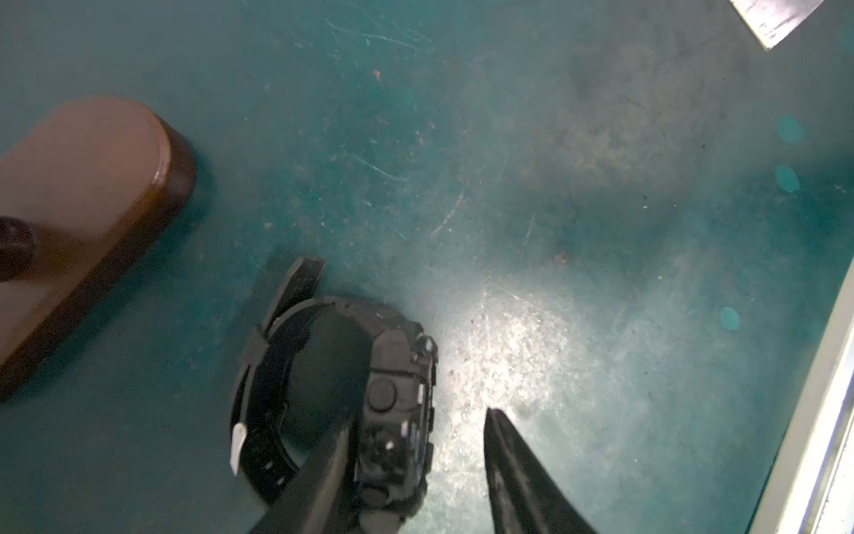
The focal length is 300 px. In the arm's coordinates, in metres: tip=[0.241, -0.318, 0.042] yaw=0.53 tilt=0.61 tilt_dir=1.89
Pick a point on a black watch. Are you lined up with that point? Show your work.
Black watch: at (396, 392)
Spot straight below the gripper: (422, 426)
Offset right in the image ≈ -0.010 m
Offset up in the image ≈ 0.015 m
Image right, in the arm's axes = (cos(yaw), sin(yaw)) = (cos(0.53), sin(0.53)) = (0.863, 0.506)
Image up, in the arm's axes = (-sin(yaw), cos(yaw)) = (-0.506, 0.863)
Move = offset right × image right + offset up × image up = -0.010 × (0.863, 0.506) + 0.015 × (-0.506, 0.863) = (-0.016, 0.008) m
Target = tip + move = (0.241, -0.318) + (-0.016, 0.008) = (0.225, -0.310) m
Distance to move = √((-0.016)² + 0.008²) = 0.018 m
Lined up (within 0.02 m)? 0.018 < 0.02, so yes
